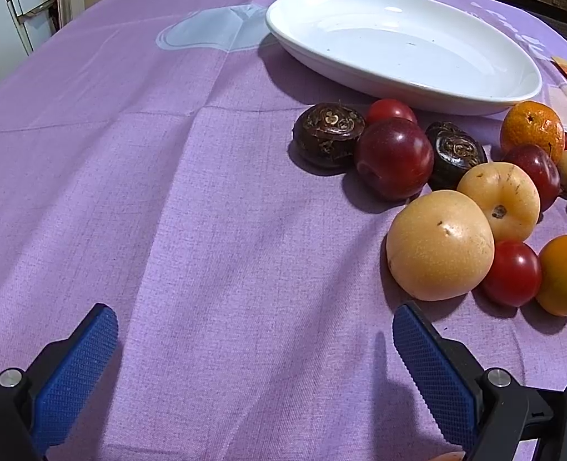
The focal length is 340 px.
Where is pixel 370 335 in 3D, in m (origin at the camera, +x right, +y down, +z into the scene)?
(0.035, 0.042, 0.131)

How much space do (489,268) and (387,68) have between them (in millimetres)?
199

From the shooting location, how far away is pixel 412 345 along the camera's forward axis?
3.91 inches

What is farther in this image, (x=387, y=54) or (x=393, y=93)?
(x=387, y=54)

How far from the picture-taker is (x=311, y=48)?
0.660ft

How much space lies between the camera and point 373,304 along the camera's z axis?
0.457 feet

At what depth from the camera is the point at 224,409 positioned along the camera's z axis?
0.114 meters

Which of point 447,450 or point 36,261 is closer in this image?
point 447,450

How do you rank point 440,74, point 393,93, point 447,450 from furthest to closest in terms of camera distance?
point 440,74 → point 393,93 → point 447,450

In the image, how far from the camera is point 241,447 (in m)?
0.105

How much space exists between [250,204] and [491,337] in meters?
0.134

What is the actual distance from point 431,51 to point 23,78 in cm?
46.9

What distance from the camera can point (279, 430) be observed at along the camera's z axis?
109 millimetres

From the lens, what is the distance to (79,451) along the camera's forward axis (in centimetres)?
9.7

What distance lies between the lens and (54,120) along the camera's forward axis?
9.02 inches

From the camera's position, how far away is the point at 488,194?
5.42 inches

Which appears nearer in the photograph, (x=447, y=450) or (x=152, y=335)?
(x=447, y=450)

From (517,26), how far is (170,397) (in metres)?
0.692

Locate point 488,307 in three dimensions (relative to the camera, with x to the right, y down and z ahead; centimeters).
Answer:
(9.5, 3.6, 13.4)

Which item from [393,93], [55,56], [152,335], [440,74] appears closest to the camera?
[152,335]

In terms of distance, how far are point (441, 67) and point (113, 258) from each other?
0.973 ft

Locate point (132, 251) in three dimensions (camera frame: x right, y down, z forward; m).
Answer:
(-0.073, 0.011, 0.155)

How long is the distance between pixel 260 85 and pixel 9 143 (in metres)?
0.221
